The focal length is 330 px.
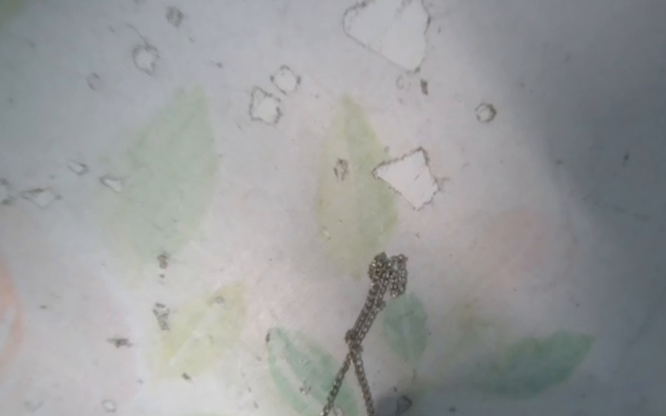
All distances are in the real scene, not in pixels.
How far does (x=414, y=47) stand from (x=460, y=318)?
7.1 centimetres

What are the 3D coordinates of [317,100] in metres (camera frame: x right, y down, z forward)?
(-0.003, -0.026, 0.093)

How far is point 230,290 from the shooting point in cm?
10.1

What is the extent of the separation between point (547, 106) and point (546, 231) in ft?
0.103

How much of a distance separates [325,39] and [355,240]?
0.049 metres

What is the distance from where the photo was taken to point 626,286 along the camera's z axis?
8.2 centimetres

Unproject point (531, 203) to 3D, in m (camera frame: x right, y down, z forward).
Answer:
(0.055, -0.001, 0.085)

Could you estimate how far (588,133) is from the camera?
0.082 metres

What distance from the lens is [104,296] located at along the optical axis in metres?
0.106

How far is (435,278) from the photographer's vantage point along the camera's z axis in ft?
0.298

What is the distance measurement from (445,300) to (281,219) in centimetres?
5.1

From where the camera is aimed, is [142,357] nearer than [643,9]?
No

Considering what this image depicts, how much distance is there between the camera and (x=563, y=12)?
8.2cm

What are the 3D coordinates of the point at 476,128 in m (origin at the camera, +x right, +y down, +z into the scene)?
(0.039, -0.020, 0.087)

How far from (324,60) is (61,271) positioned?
0.093 meters

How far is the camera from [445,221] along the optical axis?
3.52 inches

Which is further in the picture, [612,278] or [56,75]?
[56,75]

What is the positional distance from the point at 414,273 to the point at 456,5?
66 mm

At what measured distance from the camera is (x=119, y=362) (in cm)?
10.7

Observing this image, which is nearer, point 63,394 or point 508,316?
point 508,316

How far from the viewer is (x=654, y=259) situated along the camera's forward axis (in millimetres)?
80
